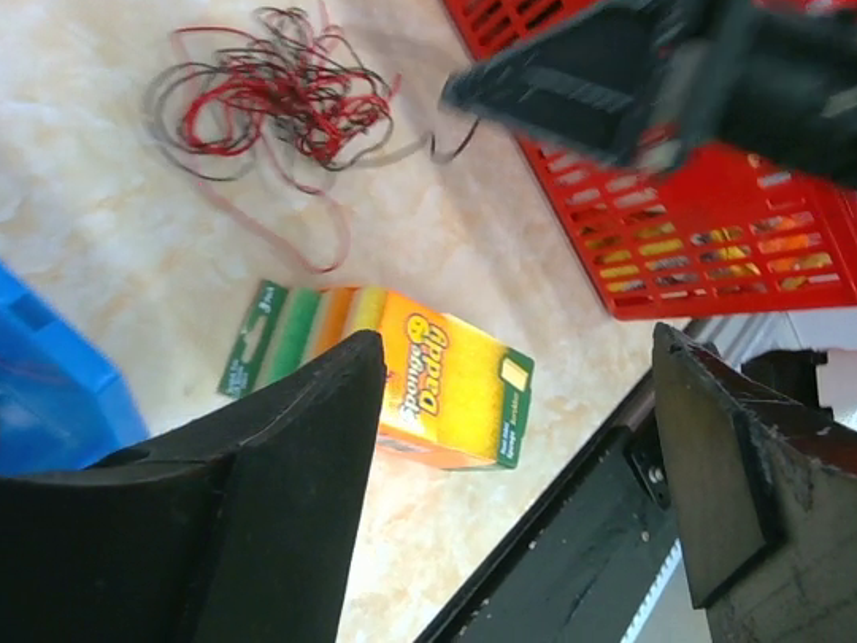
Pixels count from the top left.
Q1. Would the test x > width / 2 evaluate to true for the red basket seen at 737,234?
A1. Yes.

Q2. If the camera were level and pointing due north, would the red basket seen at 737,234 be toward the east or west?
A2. East.

